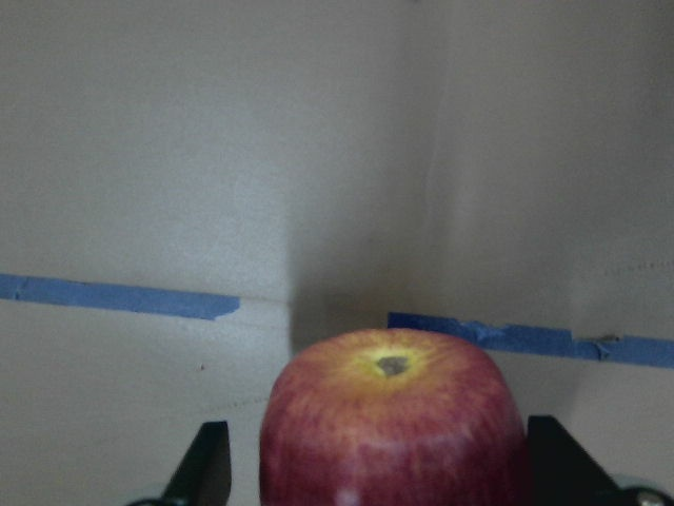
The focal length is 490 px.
[INFO] the spot at (x=398, y=47) distance to camera: 139 mm
[INFO] the spot at (x=328, y=406) distance to camera: 122 mm
[INFO] the spot at (x=350, y=471) distance to camera: 110 mm
[INFO] the spot at (x=223, y=294) distance to camera: 168 mm
[INFO] the spot at (x=246, y=468) distance to camera: 188 mm
[INFO] the spot at (x=360, y=332) distance to camera: 155 mm
